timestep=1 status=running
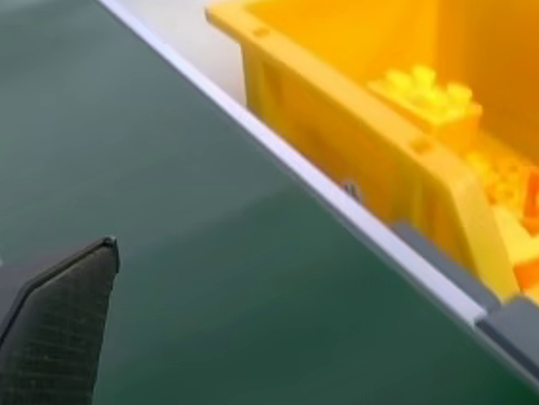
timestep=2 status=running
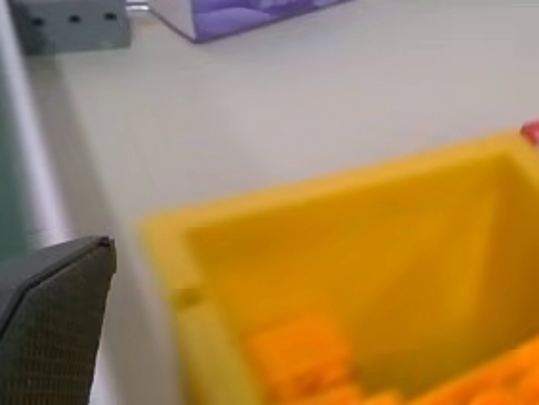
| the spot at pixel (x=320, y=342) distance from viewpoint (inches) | 8.8 |
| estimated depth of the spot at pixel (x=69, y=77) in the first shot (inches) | 10.3 |
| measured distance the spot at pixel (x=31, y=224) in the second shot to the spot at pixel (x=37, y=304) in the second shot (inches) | 5.5 |
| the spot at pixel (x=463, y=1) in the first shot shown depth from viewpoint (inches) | 12.7 |
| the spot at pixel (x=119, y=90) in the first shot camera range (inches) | 9.9 |
